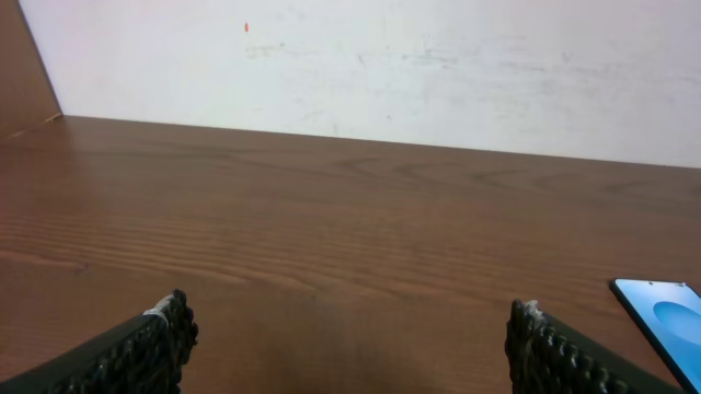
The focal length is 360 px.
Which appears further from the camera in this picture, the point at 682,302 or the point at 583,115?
the point at 583,115

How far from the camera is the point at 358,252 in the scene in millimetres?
370

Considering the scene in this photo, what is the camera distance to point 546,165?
0.574 meters

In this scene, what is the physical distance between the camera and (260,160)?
21.04 inches

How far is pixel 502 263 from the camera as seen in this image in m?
0.368

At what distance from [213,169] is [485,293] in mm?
388

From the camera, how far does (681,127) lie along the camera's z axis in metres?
0.575

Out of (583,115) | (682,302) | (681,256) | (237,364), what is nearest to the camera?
(237,364)

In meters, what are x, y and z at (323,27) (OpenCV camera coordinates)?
(-0.045, -0.255, 0.534)

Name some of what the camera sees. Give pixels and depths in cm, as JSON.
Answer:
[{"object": "white wall", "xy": [362, 66], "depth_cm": 55.8}]

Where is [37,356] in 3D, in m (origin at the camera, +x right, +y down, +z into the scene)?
(-0.227, 0.115, 0.254)

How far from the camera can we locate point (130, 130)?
23.53 inches

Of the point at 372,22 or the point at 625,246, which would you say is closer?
the point at 625,246

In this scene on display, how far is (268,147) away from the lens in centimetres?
57.4

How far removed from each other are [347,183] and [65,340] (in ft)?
1.095

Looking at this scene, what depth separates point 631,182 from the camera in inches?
21.53

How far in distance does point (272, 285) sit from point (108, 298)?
13.7 centimetres

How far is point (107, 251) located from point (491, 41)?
0.562 meters
